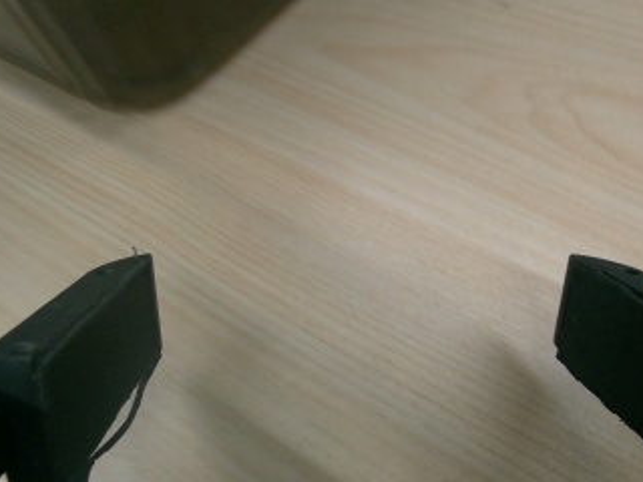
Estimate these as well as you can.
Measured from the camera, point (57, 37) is 13.3 centimetres away.
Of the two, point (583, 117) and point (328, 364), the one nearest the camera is point (328, 364).
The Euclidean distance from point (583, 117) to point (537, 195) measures 3.8 centimetres.
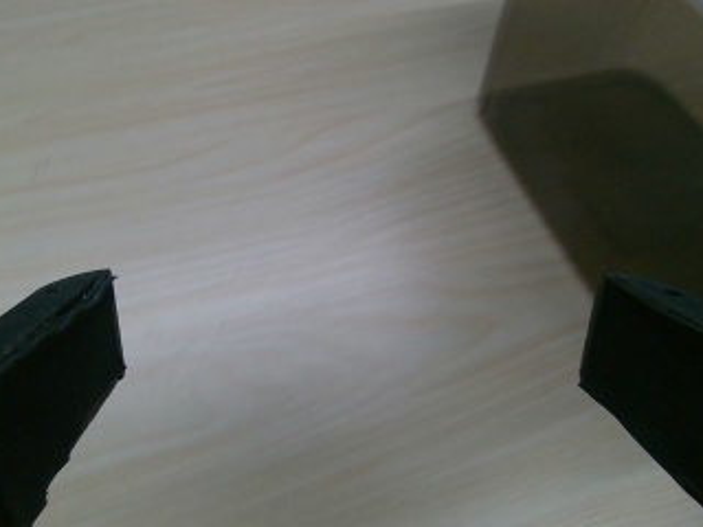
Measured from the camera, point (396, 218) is 24.0 centimetres away.
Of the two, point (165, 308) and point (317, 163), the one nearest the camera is point (165, 308).
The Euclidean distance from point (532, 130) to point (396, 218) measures 10.1 centimetres.
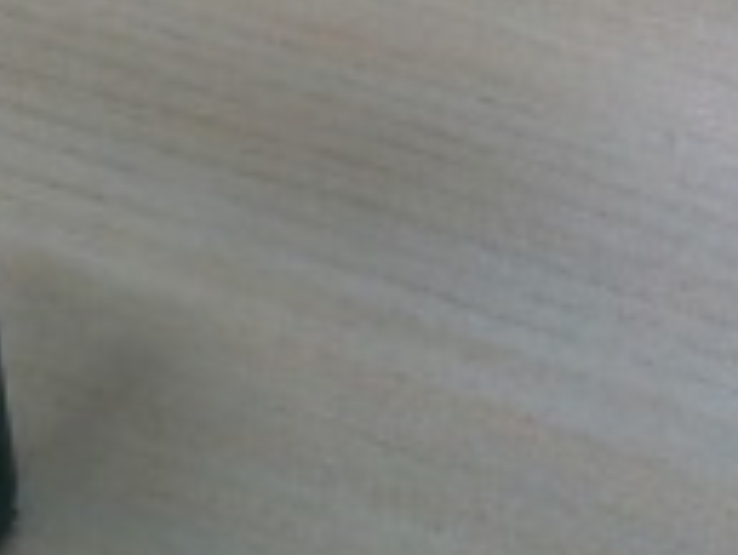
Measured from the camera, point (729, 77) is 11.3 centimetres away.
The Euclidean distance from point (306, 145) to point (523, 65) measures 2.2 centimetres.
